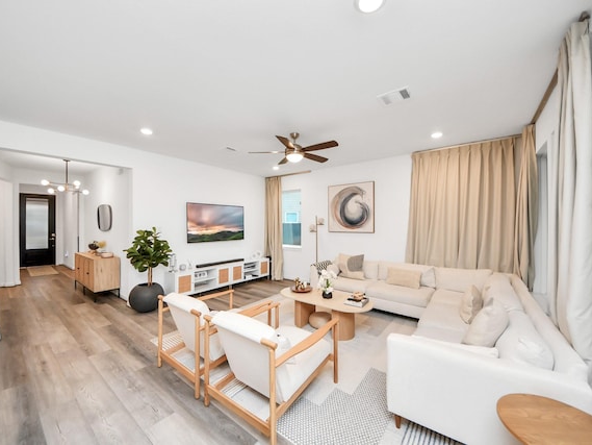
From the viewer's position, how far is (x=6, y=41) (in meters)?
1.63

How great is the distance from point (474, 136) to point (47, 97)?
16.9 ft

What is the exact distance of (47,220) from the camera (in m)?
7.31

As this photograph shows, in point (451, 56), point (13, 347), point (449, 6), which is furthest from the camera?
point (13, 347)

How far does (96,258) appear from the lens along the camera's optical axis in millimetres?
4314

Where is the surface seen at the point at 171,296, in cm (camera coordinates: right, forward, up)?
(-119, 225, -70)

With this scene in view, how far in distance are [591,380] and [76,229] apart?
9.39 m

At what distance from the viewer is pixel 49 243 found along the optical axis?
7.33 metres

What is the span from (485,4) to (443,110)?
1423mm

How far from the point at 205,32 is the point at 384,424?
9.76 ft

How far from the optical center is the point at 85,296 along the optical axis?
4.53m

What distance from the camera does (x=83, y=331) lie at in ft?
10.1

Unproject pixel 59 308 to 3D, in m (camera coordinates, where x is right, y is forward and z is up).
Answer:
(-3.87, 3.87, -1.42)

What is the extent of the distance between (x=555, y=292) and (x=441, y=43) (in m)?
2.02

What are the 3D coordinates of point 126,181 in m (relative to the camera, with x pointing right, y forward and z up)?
(-3.06, 4.28, 0.73)

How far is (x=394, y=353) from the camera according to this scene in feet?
5.30

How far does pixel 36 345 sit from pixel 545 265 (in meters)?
6.24

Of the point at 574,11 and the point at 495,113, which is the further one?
the point at 495,113

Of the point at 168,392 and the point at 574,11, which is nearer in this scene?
the point at 574,11

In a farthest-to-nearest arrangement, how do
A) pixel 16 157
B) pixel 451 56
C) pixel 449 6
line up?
pixel 16 157, pixel 451 56, pixel 449 6

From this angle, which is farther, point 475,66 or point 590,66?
point 475,66

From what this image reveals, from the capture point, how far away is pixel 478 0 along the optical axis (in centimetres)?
136

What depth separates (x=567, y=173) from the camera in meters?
1.55
